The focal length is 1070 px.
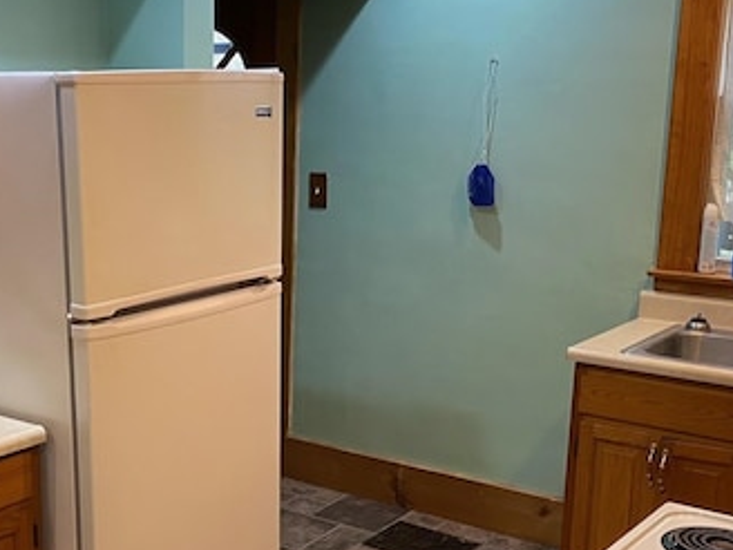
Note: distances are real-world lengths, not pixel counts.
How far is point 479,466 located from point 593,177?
1.15 meters

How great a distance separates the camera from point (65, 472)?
240 cm

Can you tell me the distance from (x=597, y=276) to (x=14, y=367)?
2102mm

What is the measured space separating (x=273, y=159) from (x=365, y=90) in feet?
4.83

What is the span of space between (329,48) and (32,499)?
2439 mm

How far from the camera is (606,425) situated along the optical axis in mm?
3194

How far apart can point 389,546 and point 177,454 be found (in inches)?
60.6

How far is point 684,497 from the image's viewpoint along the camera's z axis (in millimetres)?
3100

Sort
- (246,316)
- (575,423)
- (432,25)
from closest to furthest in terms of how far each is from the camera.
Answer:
(246,316) < (575,423) < (432,25)

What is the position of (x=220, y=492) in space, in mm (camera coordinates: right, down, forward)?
(-381, 569, 2753)

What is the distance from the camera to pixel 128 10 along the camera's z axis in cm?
321

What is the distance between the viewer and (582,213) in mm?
3807

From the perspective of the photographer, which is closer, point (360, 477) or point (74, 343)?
point (74, 343)

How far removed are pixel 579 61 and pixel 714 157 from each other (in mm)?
548

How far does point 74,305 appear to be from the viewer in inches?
91.1

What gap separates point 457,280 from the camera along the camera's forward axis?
408cm

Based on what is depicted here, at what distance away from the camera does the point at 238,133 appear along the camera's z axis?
2.68 m

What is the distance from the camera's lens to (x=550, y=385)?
3946 mm

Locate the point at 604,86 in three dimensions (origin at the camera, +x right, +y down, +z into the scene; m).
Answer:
(0.77, -0.61, 3.72)

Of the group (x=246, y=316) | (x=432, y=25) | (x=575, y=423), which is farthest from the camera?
(x=432, y=25)

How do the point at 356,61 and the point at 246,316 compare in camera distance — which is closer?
the point at 246,316

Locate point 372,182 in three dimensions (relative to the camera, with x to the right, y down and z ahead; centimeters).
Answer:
(2, -36, 424)

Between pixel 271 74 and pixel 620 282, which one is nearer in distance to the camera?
pixel 271 74
